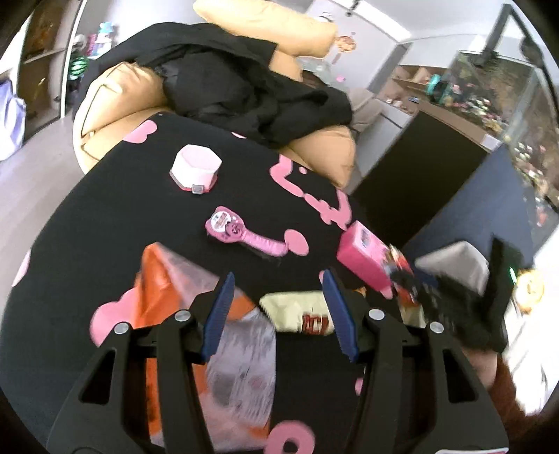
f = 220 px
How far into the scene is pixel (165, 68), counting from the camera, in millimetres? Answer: 357
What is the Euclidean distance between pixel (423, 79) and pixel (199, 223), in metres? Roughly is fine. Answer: 3.13
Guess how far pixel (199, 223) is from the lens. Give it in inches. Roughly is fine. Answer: 9
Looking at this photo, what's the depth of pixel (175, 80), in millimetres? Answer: 370
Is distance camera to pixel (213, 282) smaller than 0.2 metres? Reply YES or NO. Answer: YES.
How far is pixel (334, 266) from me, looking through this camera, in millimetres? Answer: 321
